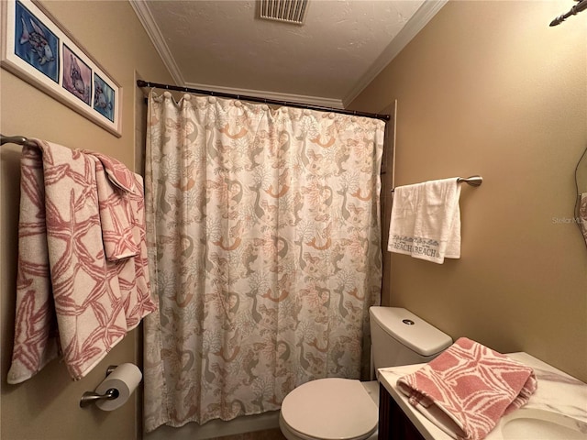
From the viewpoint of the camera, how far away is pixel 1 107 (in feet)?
1.77

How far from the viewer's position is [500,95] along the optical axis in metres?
0.89

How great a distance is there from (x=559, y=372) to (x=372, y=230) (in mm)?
1030

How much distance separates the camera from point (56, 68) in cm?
68

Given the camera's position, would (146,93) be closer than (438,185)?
No

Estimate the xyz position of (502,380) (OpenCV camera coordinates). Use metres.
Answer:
(0.54, 0.41, 0.60)

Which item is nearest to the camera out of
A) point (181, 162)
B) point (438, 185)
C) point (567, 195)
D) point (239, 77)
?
point (567, 195)

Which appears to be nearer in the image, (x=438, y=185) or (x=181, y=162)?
(x=438, y=185)

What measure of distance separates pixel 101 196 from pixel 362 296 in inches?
58.1

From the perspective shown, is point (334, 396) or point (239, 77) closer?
point (334, 396)

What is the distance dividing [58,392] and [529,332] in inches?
60.3

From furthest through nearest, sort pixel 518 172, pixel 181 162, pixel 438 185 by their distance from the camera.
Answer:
pixel 181 162
pixel 438 185
pixel 518 172

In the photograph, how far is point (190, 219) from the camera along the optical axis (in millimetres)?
1306

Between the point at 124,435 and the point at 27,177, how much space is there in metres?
1.33

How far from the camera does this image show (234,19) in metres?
1.30

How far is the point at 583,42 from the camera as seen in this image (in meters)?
0.67

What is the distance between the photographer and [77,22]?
77cm

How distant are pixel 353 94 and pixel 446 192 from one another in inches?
55.1

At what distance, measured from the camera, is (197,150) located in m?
1.32

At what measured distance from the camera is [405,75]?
1412 millimetres

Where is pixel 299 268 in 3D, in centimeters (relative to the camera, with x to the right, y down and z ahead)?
(4, 30, 147)

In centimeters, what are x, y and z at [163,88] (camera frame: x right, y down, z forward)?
(-71, -72, 127)

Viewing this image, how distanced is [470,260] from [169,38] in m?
2.06
